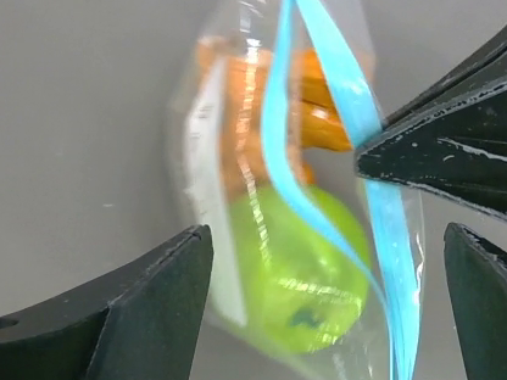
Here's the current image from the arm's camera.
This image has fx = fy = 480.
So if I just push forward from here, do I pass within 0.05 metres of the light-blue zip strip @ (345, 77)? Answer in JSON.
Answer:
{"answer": true}
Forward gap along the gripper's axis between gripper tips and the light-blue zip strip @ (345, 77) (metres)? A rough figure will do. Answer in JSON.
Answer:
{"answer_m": 0.05}
